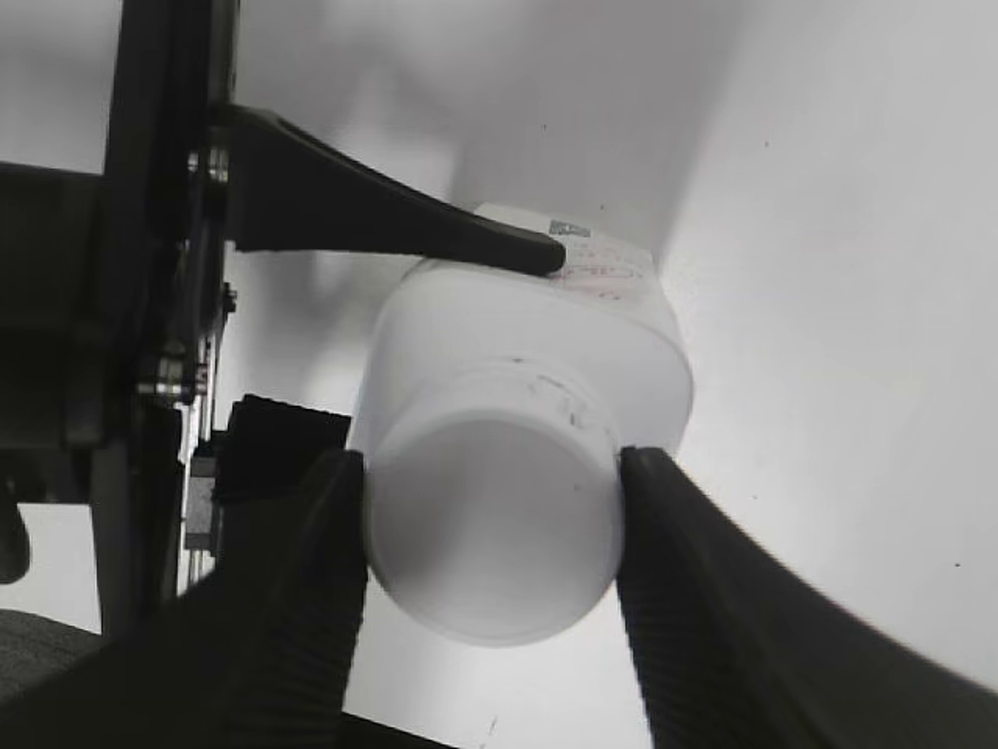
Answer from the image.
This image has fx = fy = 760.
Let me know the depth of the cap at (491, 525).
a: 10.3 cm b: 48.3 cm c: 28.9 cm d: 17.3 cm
a: 10.3 cm
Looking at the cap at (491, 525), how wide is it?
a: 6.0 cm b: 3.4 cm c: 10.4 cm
b: 3.4 cm
